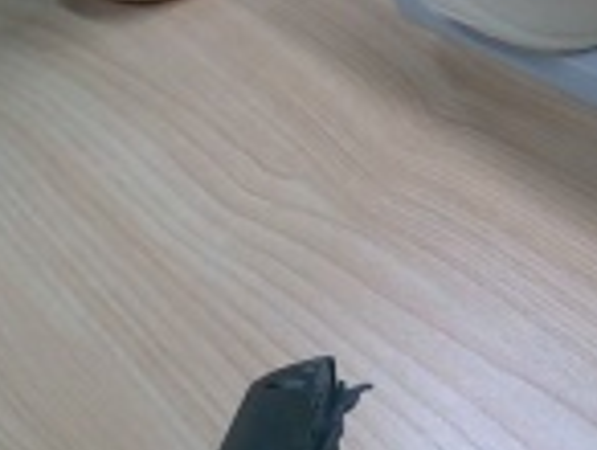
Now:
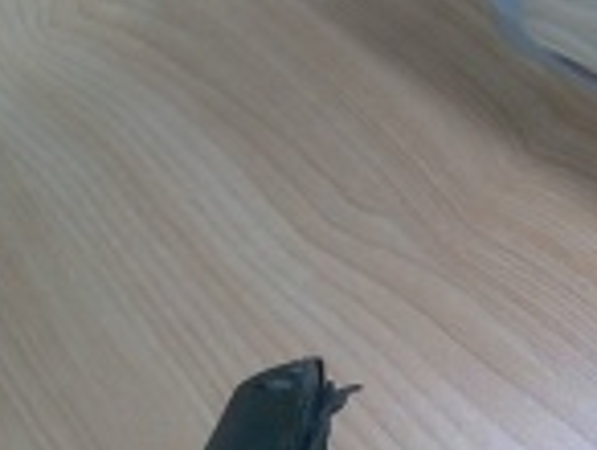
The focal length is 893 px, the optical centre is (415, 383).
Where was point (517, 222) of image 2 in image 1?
[423, 178]
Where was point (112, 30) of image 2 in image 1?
[24, 24]
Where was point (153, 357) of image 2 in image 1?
[80, 325]
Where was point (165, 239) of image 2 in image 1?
[87, 215]
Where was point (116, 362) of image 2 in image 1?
[44, 331]
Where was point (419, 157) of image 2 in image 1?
[329, 125]
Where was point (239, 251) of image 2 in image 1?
[160, 221]
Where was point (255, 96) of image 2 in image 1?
[169, 77]
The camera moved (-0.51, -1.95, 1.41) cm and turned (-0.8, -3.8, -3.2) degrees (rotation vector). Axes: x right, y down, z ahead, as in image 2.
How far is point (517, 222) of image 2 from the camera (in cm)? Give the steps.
In image 1: (423, 178)
Lens distortion: small
Corrected for the turn = (423, 178) rotated by (0.8, 3.8, 3.2) degrees = (494, 167)
Parallax in y = 167 - 222 = -55 px
Pixels from centre = 167 - 383 = -216 px
Depth = (focal length × move down - pixels from centre × move ahead) / parallax = (893 × (-1.95) - (-216) × 1.41) / (-55) = (-1741.35 - (-304.56)) / (-55) = -1436.79 / (-55) = 26.1 cm
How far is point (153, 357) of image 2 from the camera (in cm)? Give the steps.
In image 1: (80, 325)
Lens distortion: small
Corrected for the turn = (80, 325) rotated by (0.8, 3.8, 3.2) degrees = (150, 297)
Parallax in y = 297 - 357 = -60 px
Pixels from centre = 297 - 383 = -86 px
Depth = (focal length × move down - pixels from centre × move ahead) / parallax = (893 × (-1.95) - (-86) × 1.41) / (-60) = (-1741.35 - (-121.26)) / (-60) = -1620.09 / (-60) = 27.0 cm
